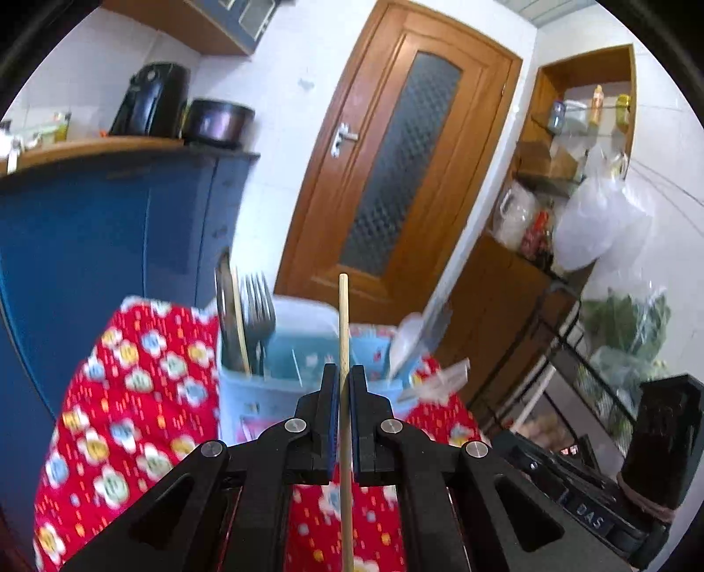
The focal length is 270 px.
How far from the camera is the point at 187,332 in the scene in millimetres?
353

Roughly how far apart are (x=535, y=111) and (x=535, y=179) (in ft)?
1.429

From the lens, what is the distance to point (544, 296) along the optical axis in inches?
16.57

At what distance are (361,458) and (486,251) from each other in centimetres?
128.0

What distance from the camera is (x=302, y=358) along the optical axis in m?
0.246

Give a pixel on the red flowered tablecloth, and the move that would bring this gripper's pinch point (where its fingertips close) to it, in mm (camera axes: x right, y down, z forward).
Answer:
(128, 396), offset (-250, 73, 92)

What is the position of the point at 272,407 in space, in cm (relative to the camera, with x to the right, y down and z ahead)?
(-5.5, 7.8, 18.5)

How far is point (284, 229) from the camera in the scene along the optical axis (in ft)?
4.467

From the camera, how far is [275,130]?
1.113 meters

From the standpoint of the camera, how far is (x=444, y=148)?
3.770 ft

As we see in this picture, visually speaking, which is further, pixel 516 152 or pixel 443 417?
pixel 516 152

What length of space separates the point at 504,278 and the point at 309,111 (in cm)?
116.2

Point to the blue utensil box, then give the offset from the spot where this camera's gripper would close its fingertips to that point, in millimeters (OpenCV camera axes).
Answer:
[247,387], offset (-67, 24, 39)

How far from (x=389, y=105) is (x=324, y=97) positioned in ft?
1.040

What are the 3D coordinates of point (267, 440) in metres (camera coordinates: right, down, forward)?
(-0.023, 0.041, 0.070)

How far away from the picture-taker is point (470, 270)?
4.046ft

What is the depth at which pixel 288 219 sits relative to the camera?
1338mm

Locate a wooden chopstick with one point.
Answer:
(343, 334)

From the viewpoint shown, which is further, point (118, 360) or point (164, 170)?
point (164, 170)

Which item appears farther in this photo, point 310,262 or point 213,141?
point 310,262
